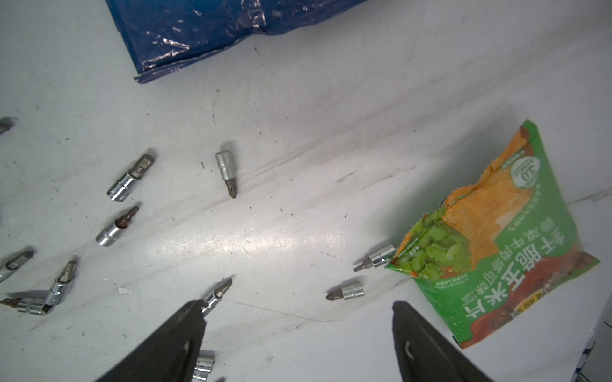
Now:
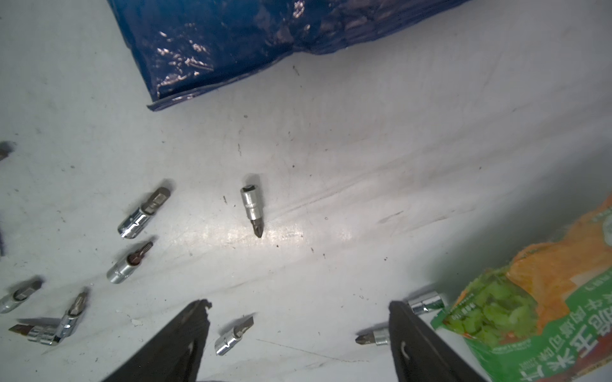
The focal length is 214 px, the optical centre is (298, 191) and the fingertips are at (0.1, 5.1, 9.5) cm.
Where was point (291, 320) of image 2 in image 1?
[267, 281]
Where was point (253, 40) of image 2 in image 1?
[219, 25]
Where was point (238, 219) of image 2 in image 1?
[215, 183]
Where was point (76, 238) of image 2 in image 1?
[68, 207]
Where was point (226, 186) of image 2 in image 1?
[204, 153]
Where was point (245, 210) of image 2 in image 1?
[220, 172]
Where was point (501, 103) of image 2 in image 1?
[424, 75]
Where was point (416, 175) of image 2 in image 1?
[363, 138]
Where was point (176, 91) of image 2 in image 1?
[158, 65]
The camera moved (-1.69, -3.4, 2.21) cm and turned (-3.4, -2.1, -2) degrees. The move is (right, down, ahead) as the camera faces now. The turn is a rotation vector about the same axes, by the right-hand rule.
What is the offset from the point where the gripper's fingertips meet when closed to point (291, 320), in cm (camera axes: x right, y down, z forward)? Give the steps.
Same point in image 1: (267, 281)
Lens distortion: small
With the camera's turn undone = (267, 281) rotated by (3.4, 2.1, 2) degrees = (273, 265)
Disparity in y = 265 - 320 = -55 px
Pixels from centre = 265 - 191 = 74 px
Depth = (focal length * move down - pixels from centre * move ahead) / disparity = (214 * (-3.4) - 74 * 2.21) / (-55) = (-727.6 - 163.54) / (-55) = -891.14 / (-55) = 16.2 cm
Right of the camera: about -0.6 cm
Down from the camera: about 9.1 cm
Offset = (right, down, depth) - fingertips = (-0.6, 9.1, 16.2) - (0.1, 5.1, 9.5) = (-0.7, 4.0, 6.7) cm
Between the fingers? no
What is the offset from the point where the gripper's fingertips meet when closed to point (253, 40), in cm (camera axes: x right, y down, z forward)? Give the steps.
Same point in image 1: (219, 25)
Lens distortion: small, but non-square pixels can throw off triangulation
Estimated depth: about 9.4 cm
Right of the camera: about -2.0 cm
Down from the camera: about -6.2 cm
Offset = (right, down, depth) - fingertips = (-2.0, -6.2, 9.4) - (0.1, 5.1, 9.5) = (-2.1, -11.3, -0.1) cm
Between the fingers? no
